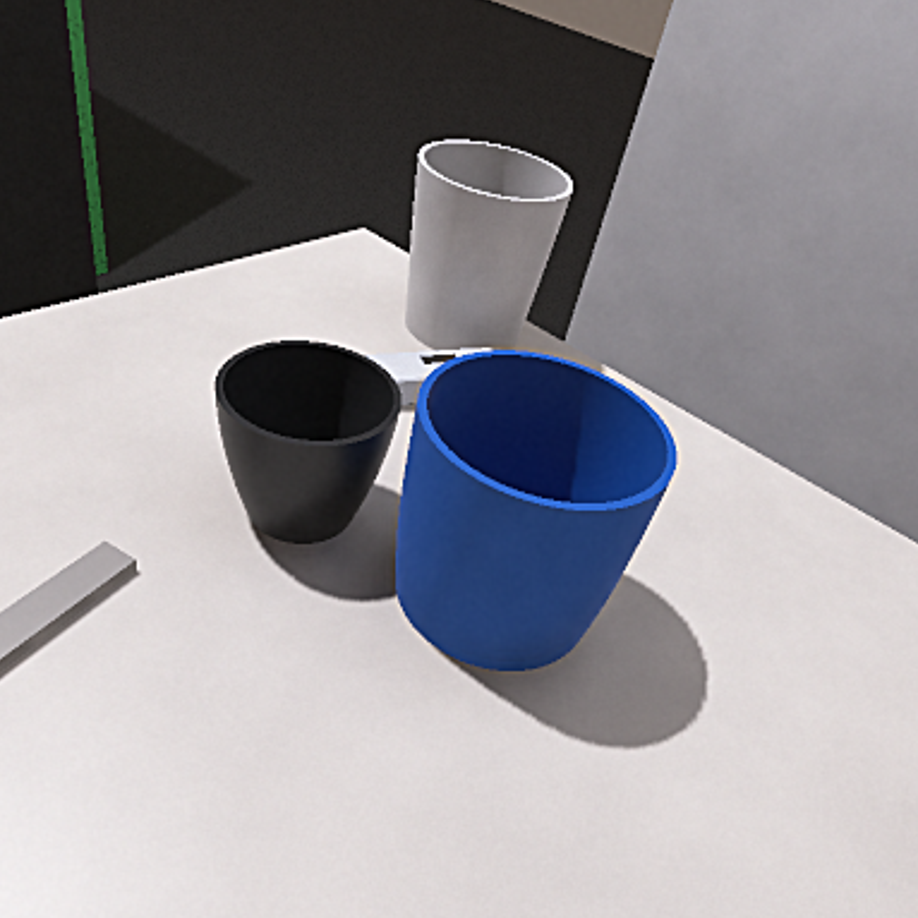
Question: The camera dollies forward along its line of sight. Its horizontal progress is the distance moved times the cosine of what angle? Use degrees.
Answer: 37

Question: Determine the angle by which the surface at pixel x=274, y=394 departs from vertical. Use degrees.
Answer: 10

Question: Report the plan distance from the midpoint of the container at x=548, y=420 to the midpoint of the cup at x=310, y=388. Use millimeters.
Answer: 74

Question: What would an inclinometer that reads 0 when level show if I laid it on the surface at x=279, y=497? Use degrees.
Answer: 78

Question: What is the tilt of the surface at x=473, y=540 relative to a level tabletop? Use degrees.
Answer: 89

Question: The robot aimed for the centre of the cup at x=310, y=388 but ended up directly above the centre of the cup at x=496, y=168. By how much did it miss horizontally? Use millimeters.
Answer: 160

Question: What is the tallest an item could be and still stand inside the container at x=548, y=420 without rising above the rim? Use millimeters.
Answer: 64

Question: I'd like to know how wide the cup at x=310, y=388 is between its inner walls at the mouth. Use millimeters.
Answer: 53

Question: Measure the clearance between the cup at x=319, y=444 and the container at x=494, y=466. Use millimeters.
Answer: 9

